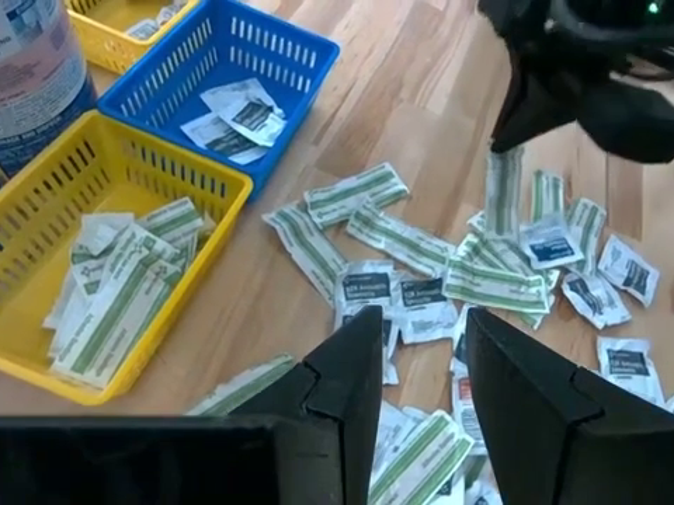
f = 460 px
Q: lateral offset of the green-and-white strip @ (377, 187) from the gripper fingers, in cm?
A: Left 2.0 cm
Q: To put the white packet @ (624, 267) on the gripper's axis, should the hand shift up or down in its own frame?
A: Down
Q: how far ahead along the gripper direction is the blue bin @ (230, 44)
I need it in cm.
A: 32.8 cm
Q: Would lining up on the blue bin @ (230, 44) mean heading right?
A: No
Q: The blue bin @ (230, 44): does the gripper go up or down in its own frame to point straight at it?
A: Up
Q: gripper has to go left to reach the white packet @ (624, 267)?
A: No
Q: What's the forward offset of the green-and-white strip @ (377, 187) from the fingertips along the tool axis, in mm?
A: 278 mm
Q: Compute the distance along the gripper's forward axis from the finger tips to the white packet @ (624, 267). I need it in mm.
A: 278 mm
